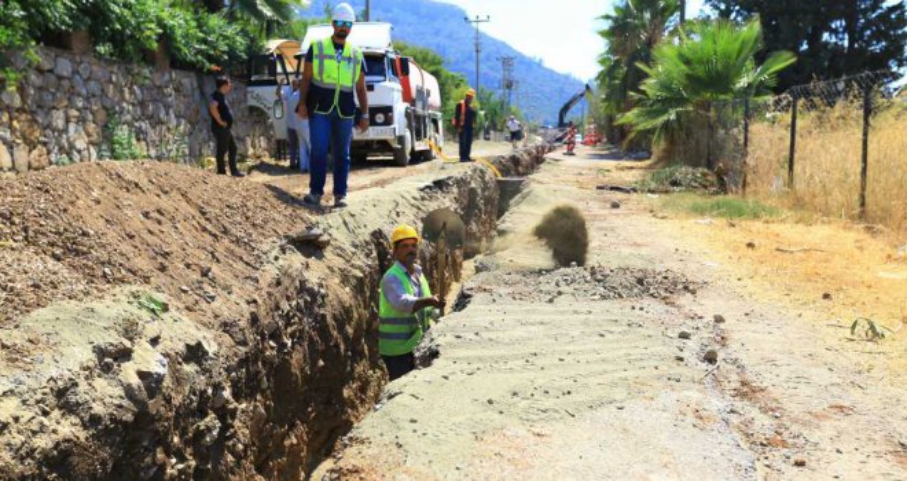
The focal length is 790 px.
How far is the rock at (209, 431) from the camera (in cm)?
393.9
